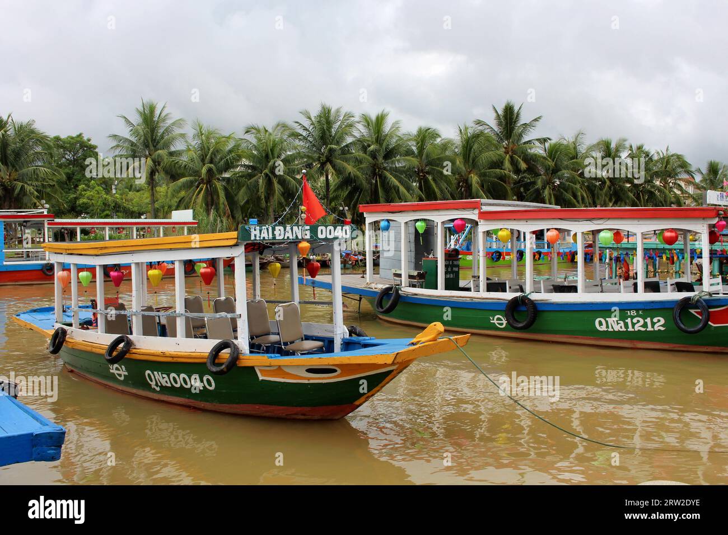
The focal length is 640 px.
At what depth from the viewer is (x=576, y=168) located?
124 feet

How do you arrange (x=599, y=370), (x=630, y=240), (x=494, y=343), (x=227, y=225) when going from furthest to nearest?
1. (x=227, y=225)
2. (x=630, y=240)
3. (x=494, y=343)
4. (x=599, y=370)

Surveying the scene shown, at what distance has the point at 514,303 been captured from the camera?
13273 mm

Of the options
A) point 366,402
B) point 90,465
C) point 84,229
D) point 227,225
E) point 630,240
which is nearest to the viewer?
point 90,465

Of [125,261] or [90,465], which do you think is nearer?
[90,465]

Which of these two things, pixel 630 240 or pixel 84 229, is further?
pixel 84 229

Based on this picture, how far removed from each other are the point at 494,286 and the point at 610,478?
314 inches

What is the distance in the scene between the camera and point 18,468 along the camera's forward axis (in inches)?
272

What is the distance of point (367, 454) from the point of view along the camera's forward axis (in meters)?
7.27

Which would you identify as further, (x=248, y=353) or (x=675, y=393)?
(x=675, y=393)

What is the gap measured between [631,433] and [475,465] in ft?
7.61

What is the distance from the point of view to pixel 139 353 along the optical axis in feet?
28.2

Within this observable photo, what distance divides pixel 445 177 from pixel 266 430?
83.5 ft

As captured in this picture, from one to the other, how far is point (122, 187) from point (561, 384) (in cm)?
4323

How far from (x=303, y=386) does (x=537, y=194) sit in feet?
97.5

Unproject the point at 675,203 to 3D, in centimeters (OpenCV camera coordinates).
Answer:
(2101, -429, 4322)

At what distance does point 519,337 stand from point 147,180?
25349mm

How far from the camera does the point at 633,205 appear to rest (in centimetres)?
4081

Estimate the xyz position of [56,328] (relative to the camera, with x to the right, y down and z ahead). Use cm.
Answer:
(-491, 98, 1022)

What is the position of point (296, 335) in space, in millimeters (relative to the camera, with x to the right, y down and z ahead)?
(-941, 949, 8922)

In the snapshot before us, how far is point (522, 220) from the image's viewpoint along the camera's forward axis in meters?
13.5

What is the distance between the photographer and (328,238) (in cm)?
820

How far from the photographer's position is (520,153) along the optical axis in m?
33.0
